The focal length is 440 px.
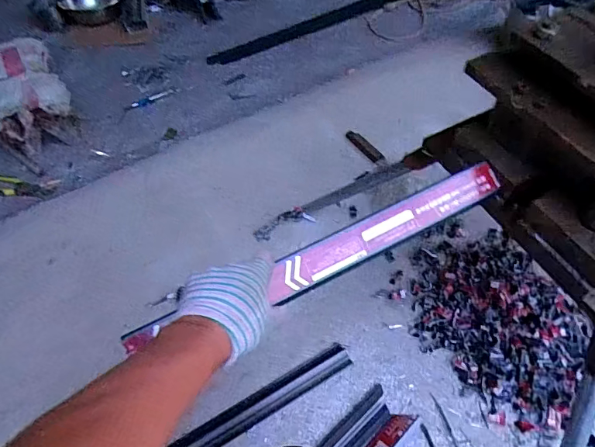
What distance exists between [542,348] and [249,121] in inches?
35.14

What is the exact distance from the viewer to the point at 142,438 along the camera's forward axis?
31.0cm

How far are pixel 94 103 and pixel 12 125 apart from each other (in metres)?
0.248

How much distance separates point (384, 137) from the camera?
1.084m

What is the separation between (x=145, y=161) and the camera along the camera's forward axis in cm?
116.3

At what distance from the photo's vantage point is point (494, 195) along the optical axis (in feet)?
1.827

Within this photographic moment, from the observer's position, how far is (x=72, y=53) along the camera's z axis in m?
1.596

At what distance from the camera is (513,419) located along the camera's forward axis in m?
0.720

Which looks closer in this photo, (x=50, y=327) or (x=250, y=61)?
(x=50, y=327)

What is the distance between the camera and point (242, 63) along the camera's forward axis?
4.869 feet

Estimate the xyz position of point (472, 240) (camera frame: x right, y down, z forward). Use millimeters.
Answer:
(374, 37, 927)

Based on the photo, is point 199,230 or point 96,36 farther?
point 96,36

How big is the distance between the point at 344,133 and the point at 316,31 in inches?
26.08

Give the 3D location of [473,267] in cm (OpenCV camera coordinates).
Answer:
(34.8, 8.6, 85.9)

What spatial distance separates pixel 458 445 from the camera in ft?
2.309

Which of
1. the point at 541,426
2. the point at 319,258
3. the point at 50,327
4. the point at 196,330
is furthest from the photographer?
the point at 50,327

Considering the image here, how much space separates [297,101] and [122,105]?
1.797 feet

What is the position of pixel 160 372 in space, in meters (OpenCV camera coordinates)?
(-0.111, 0.121, 0.354)

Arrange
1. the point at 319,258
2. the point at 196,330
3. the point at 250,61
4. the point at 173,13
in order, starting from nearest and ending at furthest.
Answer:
the point at 196,330
the point at 319,258
the point at 250,61
the point at 173,13

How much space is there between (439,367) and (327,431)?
9.04 inches

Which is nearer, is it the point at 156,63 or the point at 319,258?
the point at 319,258

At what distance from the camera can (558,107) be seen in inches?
19.13

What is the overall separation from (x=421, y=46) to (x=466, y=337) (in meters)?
0.943
